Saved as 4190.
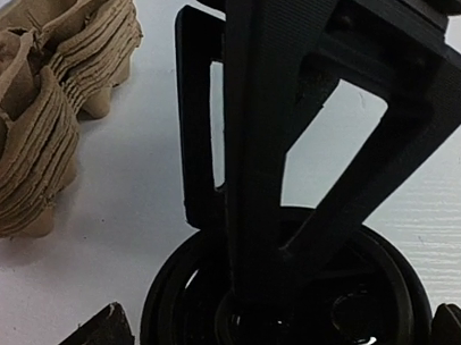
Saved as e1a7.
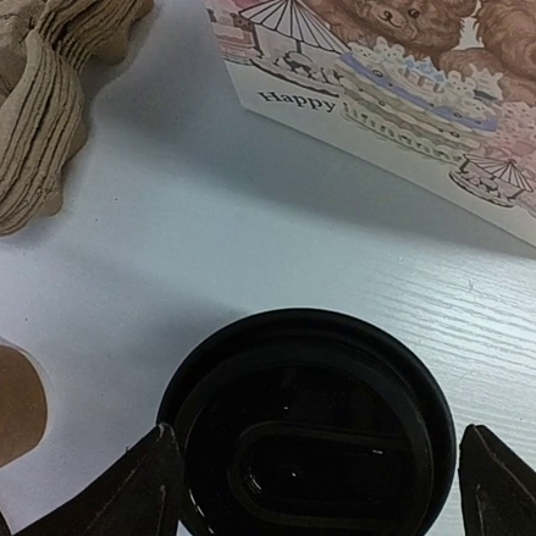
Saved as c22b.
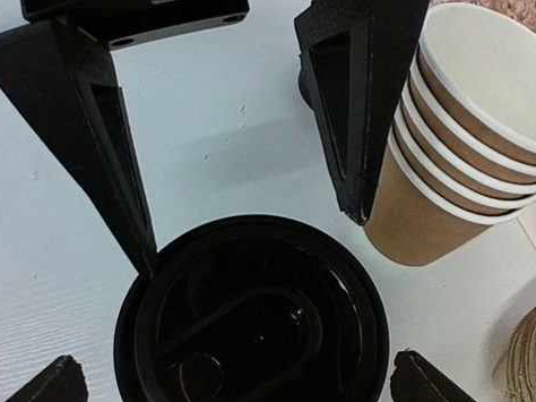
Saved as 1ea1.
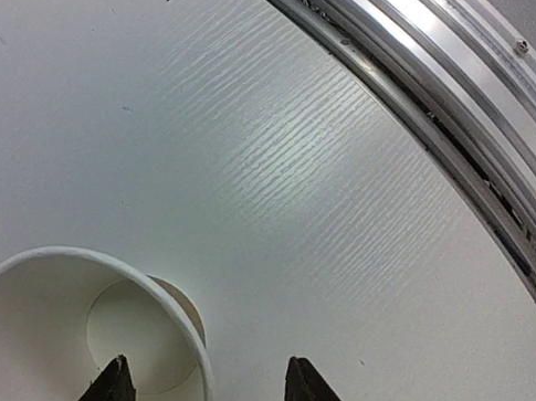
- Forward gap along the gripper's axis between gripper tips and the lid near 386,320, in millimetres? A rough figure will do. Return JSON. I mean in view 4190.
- {"estimate_mm": 9}
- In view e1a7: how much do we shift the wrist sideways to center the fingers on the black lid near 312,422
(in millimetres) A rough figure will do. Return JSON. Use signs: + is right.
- {"right_mm": -3}
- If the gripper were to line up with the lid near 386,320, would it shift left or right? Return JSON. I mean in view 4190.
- {"estimate": "right"}
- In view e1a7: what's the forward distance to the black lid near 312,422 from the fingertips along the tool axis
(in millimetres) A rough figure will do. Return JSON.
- {"estimate_mm": 16}
